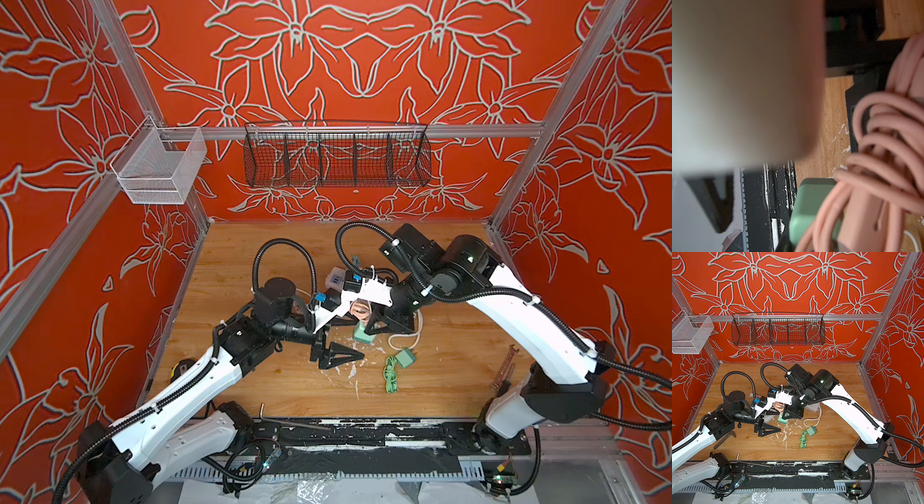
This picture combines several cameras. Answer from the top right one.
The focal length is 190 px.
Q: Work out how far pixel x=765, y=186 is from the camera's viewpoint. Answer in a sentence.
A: As far as I can tell, pixel x=765, y=186 is 426 millimetres from the camera.
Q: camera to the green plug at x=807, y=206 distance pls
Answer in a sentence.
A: In this image, the depth of the green plug at x=807, y=206 is roughly 92 millimetres.
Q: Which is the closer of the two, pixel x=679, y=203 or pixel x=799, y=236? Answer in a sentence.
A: Measured from the camera, the closer of pixel x=679, y=203 and pixel x=799, y=236 is pixel x=799, y=236.
